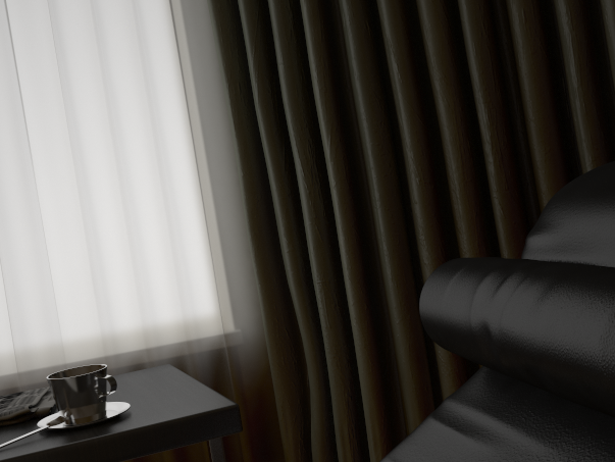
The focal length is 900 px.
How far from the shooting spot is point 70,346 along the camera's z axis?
237cm

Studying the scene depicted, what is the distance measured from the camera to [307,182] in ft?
7.22

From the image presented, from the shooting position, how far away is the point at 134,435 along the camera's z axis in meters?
1.34

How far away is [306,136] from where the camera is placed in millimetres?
2199

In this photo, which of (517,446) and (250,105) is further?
(250,105)

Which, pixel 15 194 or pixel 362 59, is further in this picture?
pixel 15 194

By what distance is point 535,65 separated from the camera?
1.94 meters

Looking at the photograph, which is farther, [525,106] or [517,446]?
[525,106]

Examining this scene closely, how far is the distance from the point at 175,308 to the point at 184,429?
1.07 m

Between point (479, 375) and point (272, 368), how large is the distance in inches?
48.2

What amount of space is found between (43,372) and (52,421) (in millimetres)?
983

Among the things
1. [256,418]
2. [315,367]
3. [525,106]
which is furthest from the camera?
[256,418]

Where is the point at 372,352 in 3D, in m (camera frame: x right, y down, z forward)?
(0.15, 0.29, 2.14)

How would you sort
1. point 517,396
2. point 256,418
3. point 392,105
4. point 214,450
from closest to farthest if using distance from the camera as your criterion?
1. point 517,396
2. point 214,450
3. point 392,105
4. point 256,418

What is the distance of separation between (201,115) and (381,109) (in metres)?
0.55

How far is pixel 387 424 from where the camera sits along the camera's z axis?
2.16 meters

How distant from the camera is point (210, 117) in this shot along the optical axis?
2.42 meters

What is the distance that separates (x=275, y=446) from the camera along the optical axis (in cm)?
247

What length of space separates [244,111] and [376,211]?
468mm

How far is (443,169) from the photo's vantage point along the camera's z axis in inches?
82.8

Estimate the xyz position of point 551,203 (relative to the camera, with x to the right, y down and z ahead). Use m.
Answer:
(0.33, -0.04, 1.23)

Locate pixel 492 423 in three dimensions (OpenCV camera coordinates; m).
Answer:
(0.21, 0.22, 1.07)

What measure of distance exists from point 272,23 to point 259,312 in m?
0.78
